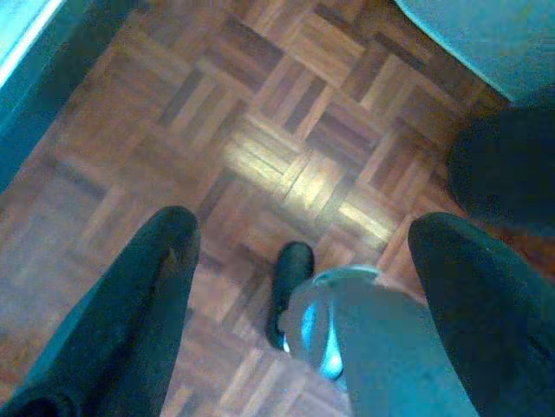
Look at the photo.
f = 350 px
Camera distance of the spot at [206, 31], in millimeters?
around 623mm

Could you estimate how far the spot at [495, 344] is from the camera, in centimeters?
around 6.7cm

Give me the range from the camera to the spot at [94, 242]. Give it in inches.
around 23.7in

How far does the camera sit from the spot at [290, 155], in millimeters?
around 648mm

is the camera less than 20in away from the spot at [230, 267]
no

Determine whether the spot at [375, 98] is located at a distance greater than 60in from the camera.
no

